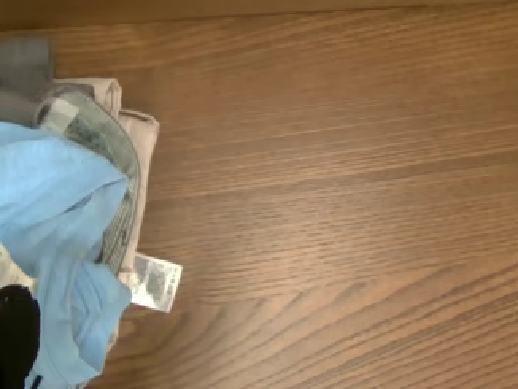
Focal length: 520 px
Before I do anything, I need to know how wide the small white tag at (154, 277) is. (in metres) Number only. 0.04
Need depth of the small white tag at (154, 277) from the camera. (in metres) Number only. 0.40
